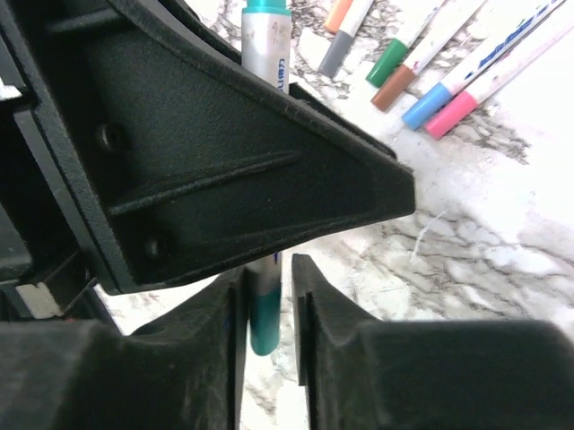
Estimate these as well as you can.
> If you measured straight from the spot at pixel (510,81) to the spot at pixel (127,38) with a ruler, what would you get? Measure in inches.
8.2 inches.
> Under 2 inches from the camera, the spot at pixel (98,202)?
No.
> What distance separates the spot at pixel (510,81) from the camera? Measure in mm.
201 millimeters.
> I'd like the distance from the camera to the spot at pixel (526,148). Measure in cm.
19.7 centimeters.
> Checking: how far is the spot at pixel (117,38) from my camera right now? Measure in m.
0.077 meters.
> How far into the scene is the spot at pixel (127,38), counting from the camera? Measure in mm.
77 millimeters.
